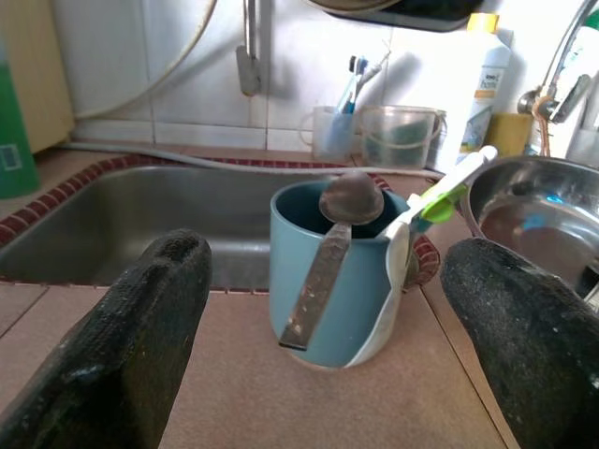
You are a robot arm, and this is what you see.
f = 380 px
The distance of the surface at [152, 212] from the surface at [284, 113] is about 0.27 m.
The surface at [232, 380] sits 0.21 m from the camera.
By my estimate, the surface at [152, 212] is 0.59 m from the camera.
The distance from the camera to the surface at [398, 382] comes out to 0.22 m.
Of the surface at [284, 113] and the surface at [255, 340], the one sitting further away is the surface at [284, 113].
